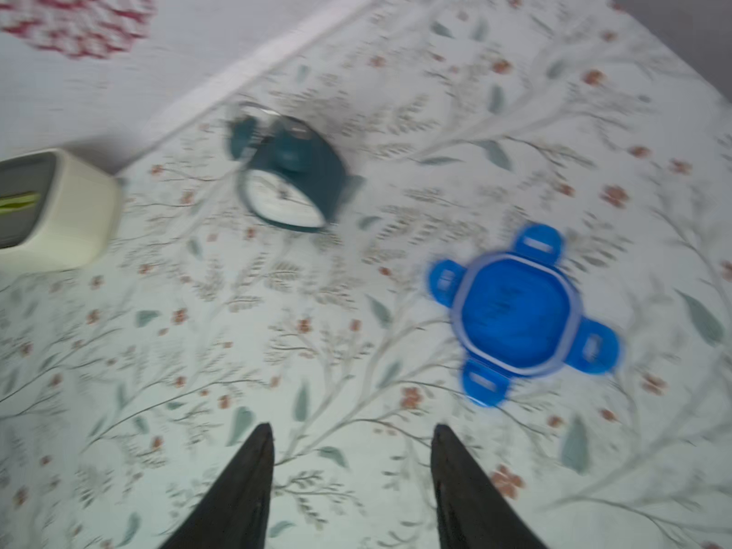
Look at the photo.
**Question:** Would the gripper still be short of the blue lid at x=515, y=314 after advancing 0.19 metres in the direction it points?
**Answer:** No.

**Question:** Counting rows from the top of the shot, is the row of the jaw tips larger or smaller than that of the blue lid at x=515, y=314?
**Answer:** Larger.

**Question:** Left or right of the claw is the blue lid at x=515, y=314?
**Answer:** Right.

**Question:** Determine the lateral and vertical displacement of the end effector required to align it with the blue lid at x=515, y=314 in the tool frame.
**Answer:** 0.121 metres to the right, then 0.044 metres down.

